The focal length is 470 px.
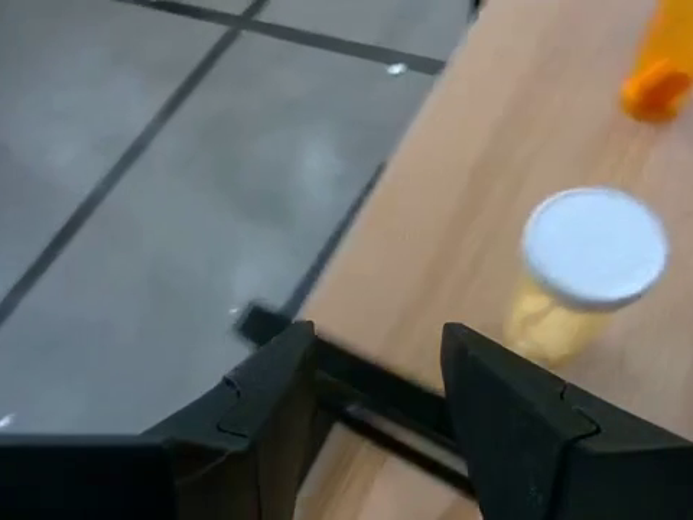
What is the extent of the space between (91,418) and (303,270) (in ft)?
2.291

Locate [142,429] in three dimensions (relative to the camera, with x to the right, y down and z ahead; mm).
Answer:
(-533, 443, 1207)

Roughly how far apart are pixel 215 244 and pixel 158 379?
42.0cm

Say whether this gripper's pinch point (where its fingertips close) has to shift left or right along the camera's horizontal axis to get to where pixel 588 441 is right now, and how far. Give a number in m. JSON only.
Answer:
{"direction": "right", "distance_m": 0.021}

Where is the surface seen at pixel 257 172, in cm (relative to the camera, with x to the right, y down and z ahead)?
(-28.9, -28.4, 152.1)

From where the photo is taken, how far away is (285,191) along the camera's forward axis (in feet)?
4.803

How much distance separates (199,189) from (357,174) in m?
0.522

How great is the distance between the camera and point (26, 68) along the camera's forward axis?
2018 mm

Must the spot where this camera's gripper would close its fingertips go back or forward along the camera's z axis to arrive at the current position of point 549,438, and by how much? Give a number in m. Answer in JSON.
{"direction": "back", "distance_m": 0.047}

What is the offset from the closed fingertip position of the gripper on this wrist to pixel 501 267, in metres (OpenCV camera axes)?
(0.045, -0.017, 0.054)

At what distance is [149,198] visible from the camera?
1556mm

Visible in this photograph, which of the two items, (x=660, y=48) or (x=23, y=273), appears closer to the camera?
(x=660, y=48)

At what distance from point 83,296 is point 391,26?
4.608ft

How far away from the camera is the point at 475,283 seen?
162 millimetres

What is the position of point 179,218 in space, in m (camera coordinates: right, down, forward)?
(-0.534, -0.132, 1.494)

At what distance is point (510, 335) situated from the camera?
5.77 inches

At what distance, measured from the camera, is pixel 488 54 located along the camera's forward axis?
205 millimetres

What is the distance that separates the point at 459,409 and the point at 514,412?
0.022m

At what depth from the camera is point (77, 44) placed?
2.029 meters

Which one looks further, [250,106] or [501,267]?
[250,106]

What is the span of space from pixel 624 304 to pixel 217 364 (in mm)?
1254

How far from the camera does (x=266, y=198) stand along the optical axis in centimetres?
146.7

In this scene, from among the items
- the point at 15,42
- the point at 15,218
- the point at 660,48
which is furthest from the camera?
the point at 15,42

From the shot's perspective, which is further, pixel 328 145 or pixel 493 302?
pixel 328 145

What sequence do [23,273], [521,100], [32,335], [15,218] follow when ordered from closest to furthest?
[521,100], [32,335], [23,273], [15,218]

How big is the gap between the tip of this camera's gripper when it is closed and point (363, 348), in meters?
0.048

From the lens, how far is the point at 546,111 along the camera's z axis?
189mm
